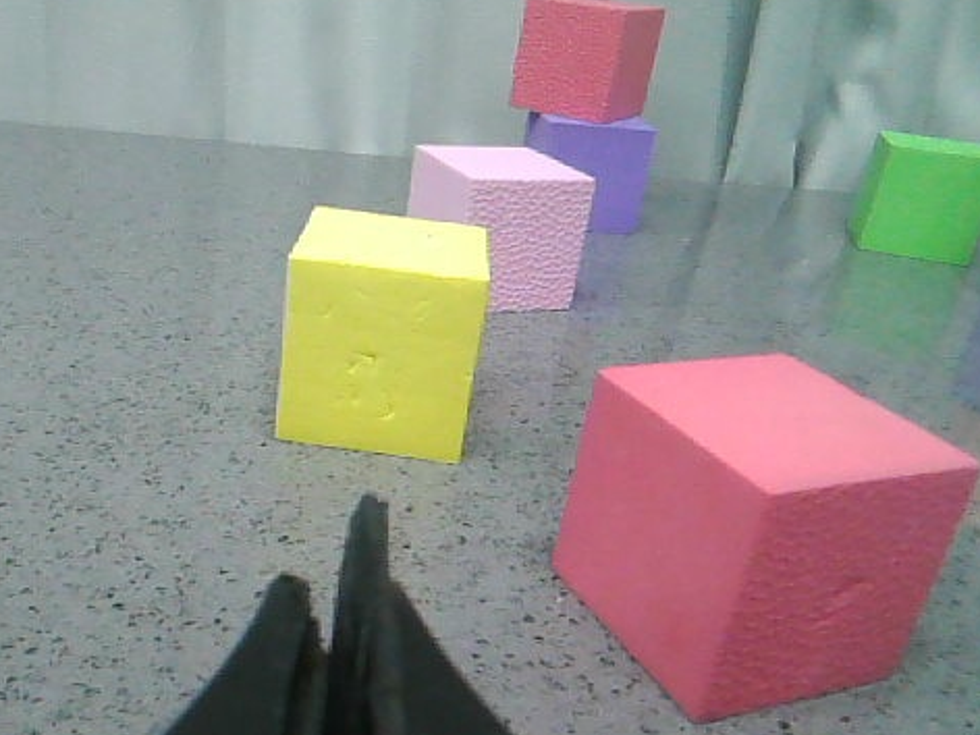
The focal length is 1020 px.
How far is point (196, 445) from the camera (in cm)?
31.9
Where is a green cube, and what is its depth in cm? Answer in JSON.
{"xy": [924, 196], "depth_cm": 59.4}
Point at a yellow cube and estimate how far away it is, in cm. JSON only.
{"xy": [380, 333], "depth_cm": 30.7}
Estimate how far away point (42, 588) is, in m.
0.248
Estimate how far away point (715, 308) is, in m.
0.491
